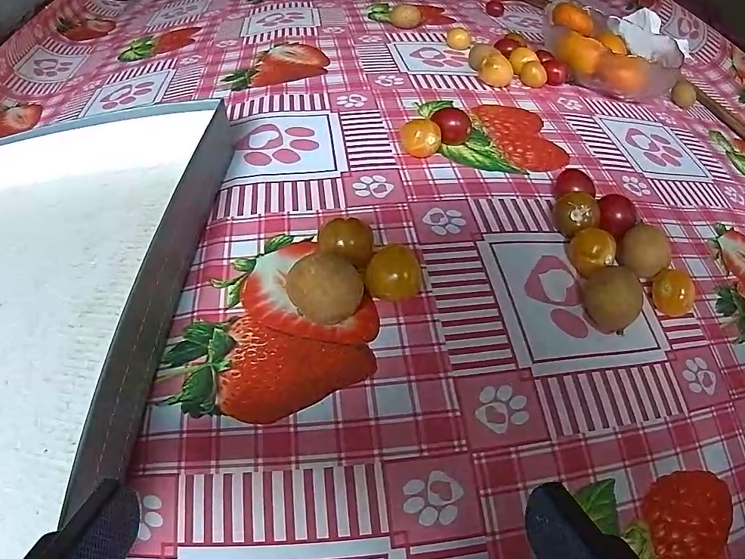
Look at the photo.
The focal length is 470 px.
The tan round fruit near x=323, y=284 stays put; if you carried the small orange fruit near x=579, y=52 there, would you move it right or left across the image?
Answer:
left
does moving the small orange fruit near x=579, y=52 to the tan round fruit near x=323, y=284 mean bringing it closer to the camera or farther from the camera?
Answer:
closer
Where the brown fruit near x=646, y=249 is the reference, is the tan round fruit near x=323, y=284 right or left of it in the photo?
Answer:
left
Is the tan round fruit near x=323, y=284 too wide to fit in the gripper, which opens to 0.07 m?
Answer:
no
